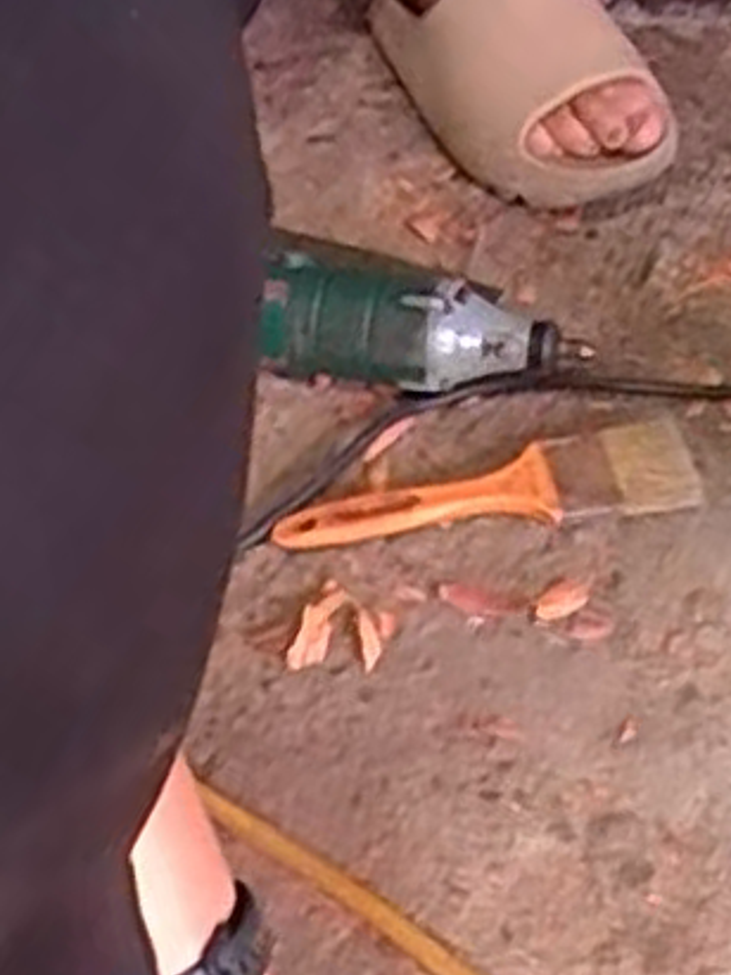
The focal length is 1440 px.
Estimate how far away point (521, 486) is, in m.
0.62
